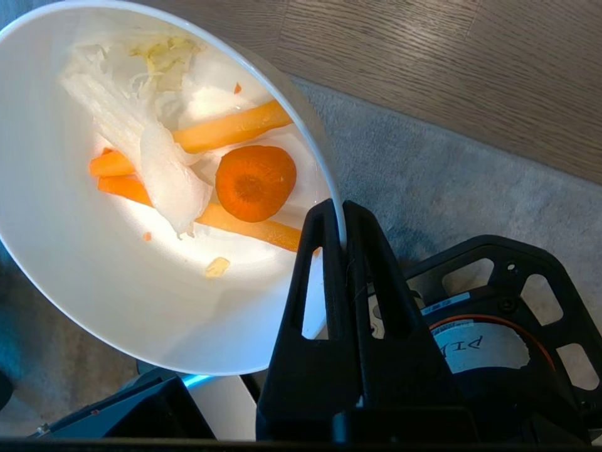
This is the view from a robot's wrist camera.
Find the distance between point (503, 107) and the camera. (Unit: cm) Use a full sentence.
The estimated depth of point (503, 107) from the camera is 68.0 cm.
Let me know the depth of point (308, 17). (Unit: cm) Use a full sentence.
Measured from the camera, point (308, 17) is 70.4 cm away.
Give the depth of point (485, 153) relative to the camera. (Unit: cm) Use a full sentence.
Point (485, 153) is at a depth of 70.8 cm.
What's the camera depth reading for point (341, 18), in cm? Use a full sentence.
In camera coordinates, point (341, 18) has a depth of 69.3 cm.
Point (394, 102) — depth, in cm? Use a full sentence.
The distance from the camera to point (394, 102) is 71.5 cm.
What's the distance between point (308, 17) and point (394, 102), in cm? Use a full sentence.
The real-world distance between point (308, 17) and point (394, 102) is approximately 21.1 cm.
